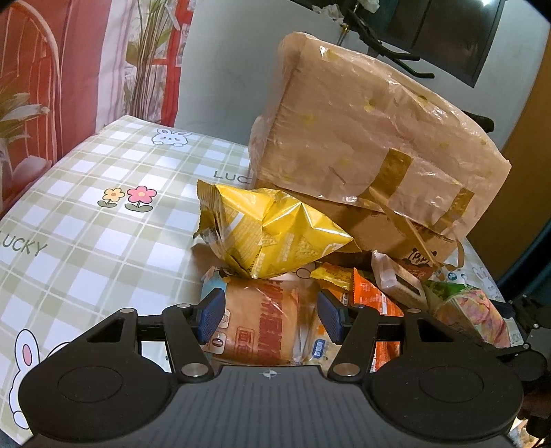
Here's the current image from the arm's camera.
From the camera, how far is the yellow chip bag located at [262, 232]? Give it in metres. Round it. Return JSON.
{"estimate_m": 0.19}
Let's figure out how wide the yellow chip bag located at [262, 232] is. Give it in metres. Round it. Return JSON.
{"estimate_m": 0.07}
distance from the yellow chip bag located at [262, 232] to the yellow-orange packet located at [366, 294]? Give it in metres. Round it. Return JSON.
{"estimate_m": 0.12}
Give me the range from the camera to the yellow-orange packet located at [366, 294]. Give it in metres. Round it. Return JSON.
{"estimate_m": 0.23}
